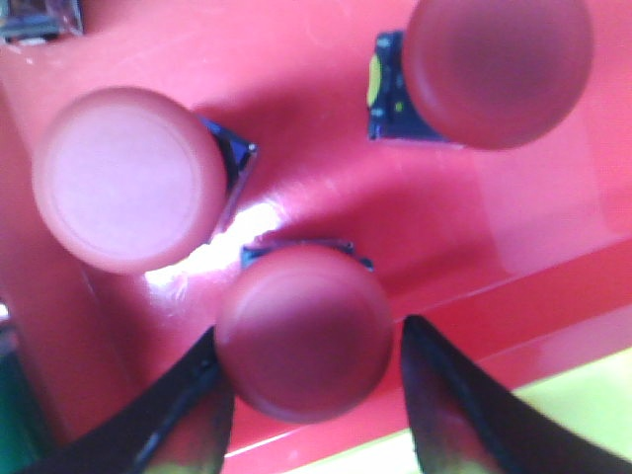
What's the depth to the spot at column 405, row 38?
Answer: 10.2 cm
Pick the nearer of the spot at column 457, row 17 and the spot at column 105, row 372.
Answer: the spot at column 457, row 17
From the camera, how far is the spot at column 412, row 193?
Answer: 17.7 cm
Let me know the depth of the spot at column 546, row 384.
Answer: 19.0 cm
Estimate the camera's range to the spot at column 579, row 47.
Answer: 9.9 cm
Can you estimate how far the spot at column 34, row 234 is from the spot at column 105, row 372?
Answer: 5.2 cm
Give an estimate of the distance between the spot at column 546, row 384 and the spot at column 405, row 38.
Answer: 15.1 cm
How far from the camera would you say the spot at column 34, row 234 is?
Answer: 16.2 cm
